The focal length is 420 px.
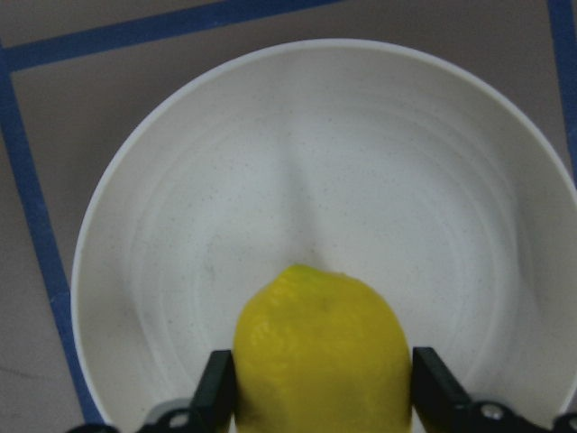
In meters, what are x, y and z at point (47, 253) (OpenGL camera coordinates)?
(-0.106, -0.016, -0.182)

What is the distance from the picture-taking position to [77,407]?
0.627ft

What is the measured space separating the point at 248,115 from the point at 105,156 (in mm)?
64

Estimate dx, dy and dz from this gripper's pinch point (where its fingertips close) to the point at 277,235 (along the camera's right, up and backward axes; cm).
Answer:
(-1.7, 4.9, -1.8)

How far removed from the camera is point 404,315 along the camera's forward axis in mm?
182

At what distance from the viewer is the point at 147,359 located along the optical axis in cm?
17.7

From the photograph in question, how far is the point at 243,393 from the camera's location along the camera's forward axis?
0.452ft

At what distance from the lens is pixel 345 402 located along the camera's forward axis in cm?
12.9

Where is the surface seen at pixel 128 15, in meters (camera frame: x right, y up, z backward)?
(-0.066, 0.082, -0.170)

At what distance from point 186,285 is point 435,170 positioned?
0.377 feet

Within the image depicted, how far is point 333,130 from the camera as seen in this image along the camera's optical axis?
171 millimetres

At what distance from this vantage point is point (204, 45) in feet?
0.564

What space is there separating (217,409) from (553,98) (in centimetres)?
17.6

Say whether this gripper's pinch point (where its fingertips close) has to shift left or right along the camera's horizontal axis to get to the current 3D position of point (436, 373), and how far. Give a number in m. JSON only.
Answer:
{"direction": "right", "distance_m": 0.034}

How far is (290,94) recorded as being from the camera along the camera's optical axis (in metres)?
0.163

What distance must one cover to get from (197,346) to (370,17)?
156 mm

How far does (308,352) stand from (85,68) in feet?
0.472

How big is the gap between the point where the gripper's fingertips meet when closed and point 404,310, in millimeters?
47

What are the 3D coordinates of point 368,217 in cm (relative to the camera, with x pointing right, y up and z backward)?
(3.3, -0.1, -17.7)

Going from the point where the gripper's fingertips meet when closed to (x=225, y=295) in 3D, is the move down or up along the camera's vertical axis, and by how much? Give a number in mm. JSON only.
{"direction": "up", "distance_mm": 24}

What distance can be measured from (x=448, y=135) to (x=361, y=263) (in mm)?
63

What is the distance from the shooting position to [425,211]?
0.177 metres
